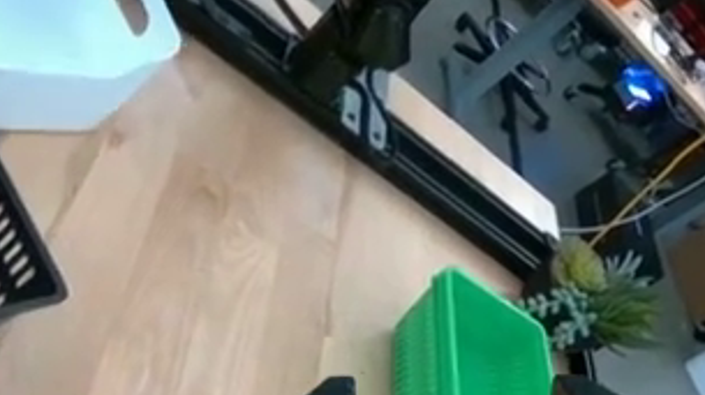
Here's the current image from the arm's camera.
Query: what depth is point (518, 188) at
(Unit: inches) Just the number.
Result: 33.5
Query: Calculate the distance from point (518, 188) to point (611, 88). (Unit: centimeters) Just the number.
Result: 343.5
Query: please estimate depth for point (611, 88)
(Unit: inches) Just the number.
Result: 158.3
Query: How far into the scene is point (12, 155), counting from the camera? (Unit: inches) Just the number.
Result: 16.7
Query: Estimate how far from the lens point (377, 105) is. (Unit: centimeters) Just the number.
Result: 68.5
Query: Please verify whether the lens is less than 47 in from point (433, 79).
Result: No.
